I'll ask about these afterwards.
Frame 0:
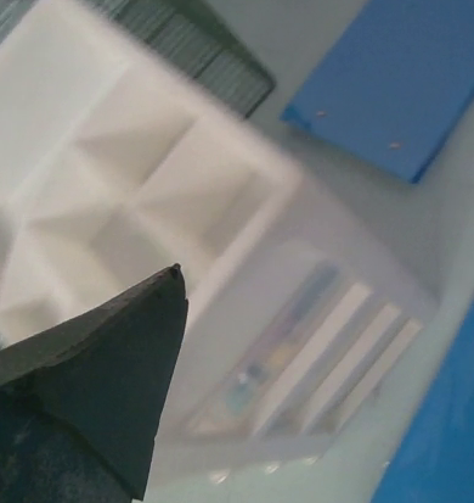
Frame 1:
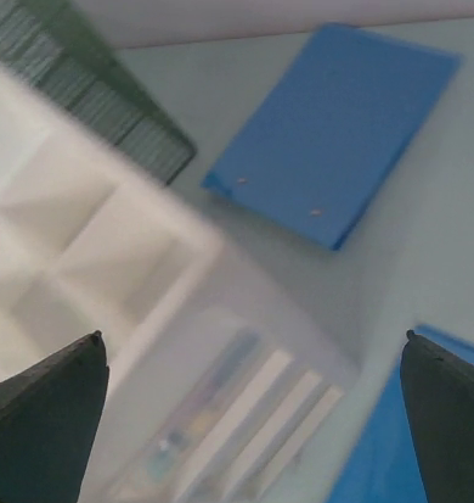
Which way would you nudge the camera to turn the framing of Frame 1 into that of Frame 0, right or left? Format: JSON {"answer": "left"}
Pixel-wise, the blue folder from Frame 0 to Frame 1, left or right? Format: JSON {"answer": "left"}
